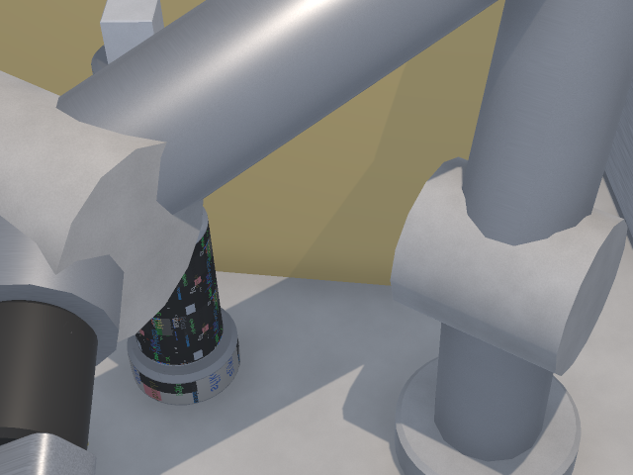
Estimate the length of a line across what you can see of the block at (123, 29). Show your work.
Physical size ≈ 3.6 cm
Endpoints: (102, 33), (162, 23)
Apparent size = √((162 - 102)² + (33 - 23)²) = 61 px
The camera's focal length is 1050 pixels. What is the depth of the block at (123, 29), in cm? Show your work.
Depth = focal length × physical size / apparent size = 1050 × 3.6 / 61 = 62.0 cm
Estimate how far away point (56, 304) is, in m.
0.436
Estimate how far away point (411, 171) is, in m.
0.795
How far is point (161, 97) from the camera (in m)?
0.462
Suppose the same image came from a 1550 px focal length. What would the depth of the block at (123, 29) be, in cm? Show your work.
Depth = focal length × physical size / apparent size = 1550 × 3.6 / 61 = 91.5 cm
